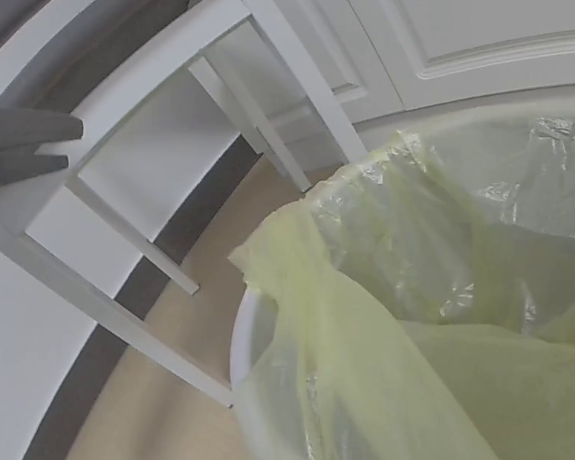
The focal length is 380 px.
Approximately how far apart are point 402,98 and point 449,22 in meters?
0.156

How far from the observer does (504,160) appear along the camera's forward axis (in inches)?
7.99

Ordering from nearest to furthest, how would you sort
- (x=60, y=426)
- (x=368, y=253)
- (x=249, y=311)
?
(x=249, y=311) → (x=368, y=253) → (x=60, y=426)

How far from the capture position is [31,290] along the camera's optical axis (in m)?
0.766

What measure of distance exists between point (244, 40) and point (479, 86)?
41.4 centimetres

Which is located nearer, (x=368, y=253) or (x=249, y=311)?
(x=249, y=311)

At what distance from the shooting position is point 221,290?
0.780 m

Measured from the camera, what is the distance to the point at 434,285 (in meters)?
0.239

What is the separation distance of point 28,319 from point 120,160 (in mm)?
421

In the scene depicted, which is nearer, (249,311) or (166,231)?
(249,311)

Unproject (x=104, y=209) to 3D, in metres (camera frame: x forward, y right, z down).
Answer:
(0.726, -0.344, -0.052)

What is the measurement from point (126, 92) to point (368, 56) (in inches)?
16.13

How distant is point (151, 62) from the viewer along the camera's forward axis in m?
0.362

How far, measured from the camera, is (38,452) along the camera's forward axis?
0.694m

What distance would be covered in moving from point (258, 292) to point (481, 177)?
0.468 ft

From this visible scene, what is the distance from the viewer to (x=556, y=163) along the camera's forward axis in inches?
7.02

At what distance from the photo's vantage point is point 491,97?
56.7 cm

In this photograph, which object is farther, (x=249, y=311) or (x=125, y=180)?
(x=125, y=180)

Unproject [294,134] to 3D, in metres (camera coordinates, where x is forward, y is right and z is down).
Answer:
(0.849, 0.013, -0.204)

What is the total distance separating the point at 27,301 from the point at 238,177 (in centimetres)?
64.1

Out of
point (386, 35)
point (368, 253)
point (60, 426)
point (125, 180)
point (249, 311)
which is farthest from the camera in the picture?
point (125, 180)

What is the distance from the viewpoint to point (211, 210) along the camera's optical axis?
1.088 meters

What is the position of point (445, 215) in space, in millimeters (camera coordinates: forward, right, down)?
(232, 96, -13)
